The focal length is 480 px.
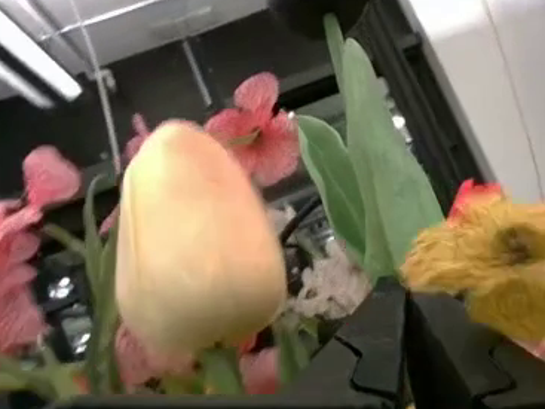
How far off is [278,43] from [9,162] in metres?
1.74

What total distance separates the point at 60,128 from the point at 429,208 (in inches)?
127.86

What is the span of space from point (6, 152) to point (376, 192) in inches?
131.47

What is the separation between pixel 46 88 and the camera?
96.40 inches

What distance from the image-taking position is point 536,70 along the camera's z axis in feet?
7.60

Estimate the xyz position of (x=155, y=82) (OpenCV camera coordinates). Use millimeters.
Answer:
(-704, -747, 3117)

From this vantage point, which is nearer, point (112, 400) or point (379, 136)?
point (112, 400)

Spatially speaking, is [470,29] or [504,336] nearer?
[504,336]

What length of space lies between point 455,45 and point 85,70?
7.139ft

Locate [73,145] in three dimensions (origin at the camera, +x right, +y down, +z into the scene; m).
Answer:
(-1.153, -0.348, 3.055)

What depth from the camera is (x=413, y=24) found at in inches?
111.72

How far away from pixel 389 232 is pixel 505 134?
2.62 metres

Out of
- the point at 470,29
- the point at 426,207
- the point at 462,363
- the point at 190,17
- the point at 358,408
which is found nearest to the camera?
the point at 358,408

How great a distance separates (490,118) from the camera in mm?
2463

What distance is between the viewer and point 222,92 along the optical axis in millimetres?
3087

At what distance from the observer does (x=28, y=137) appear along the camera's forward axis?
3.07 metres

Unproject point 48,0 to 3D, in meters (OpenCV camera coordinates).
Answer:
(-1.066, -0.982, 2.530)

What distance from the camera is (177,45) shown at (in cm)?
314.2

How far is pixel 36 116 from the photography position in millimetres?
3083

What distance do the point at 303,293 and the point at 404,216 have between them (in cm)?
18.4

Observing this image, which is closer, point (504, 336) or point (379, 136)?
point (504, 336)

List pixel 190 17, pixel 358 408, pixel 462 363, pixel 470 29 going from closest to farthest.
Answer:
pixel 358 408 < pixel 462 363 < pixel 470 29 < pixel 190 17

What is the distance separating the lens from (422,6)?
9.116ft
